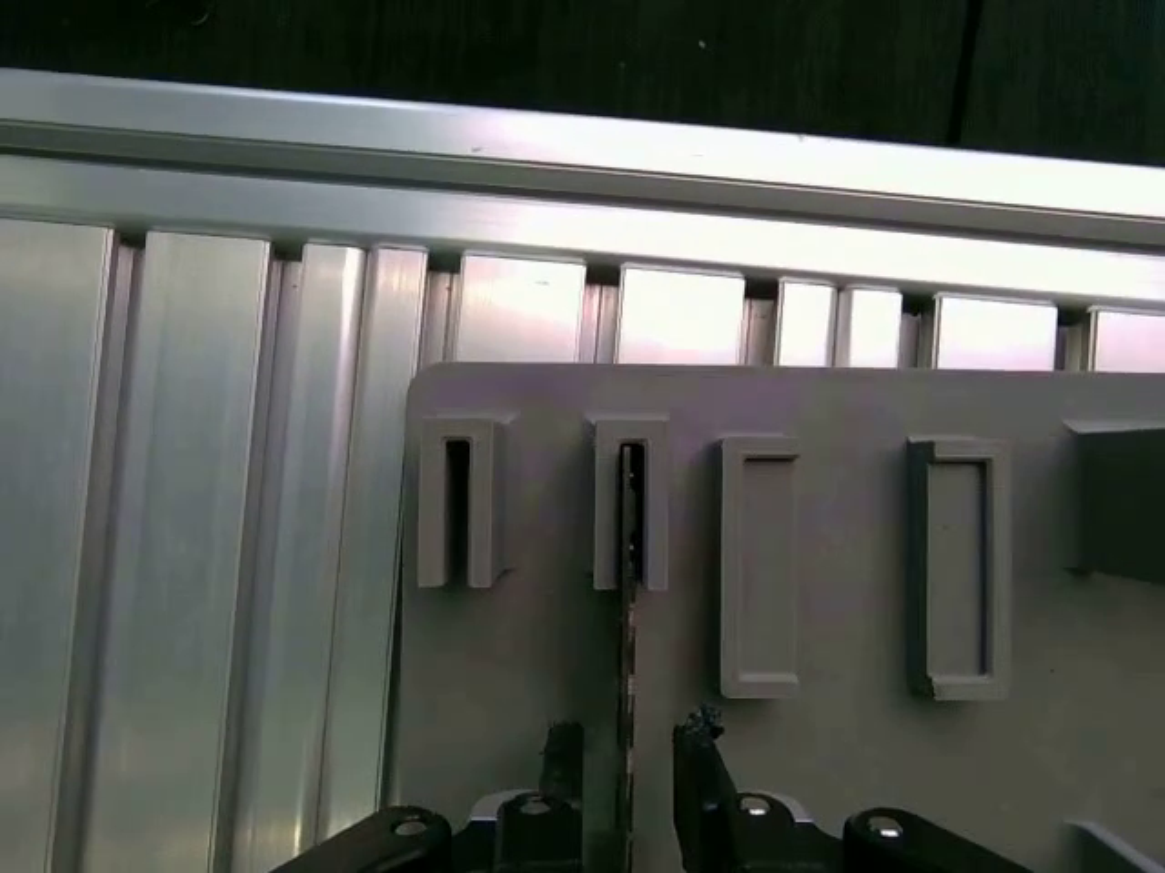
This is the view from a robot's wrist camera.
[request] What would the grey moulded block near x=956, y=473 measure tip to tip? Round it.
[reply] About 6 centimetres
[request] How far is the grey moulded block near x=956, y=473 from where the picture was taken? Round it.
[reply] About 16 centimetres
